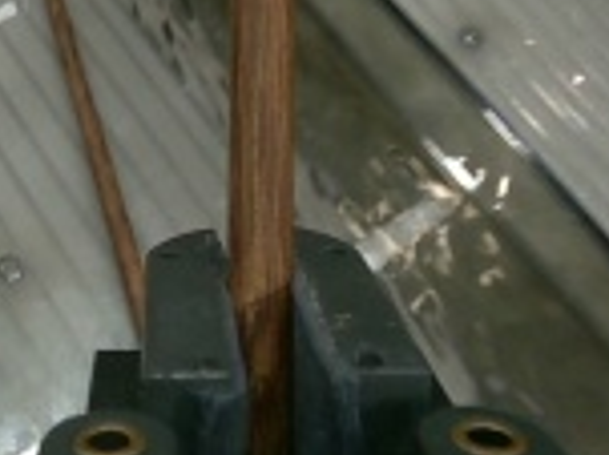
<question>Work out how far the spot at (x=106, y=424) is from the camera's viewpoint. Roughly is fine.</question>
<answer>The spot at (x=106, y=424) sits about 3 inches away.</answer>
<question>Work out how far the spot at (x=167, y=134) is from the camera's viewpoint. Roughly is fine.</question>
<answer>The spot at (x=167, y=134) sits about 10 inches away.</answer>
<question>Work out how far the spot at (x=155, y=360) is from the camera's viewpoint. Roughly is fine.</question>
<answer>The spot at (x=155, y=360) sits about 3 inches away.</answer>
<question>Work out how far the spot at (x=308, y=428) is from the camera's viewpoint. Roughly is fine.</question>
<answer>The spot at (x=308, y=428) sits about 3 inches away.</answer>
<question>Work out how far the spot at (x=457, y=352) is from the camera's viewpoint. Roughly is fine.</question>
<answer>The spot at (x=457, y=352) sits about 8 inches away.</answer>
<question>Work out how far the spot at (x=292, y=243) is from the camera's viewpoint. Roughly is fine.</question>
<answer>The spot at (x=292, y=243) sits about 4 inches away.</answer>
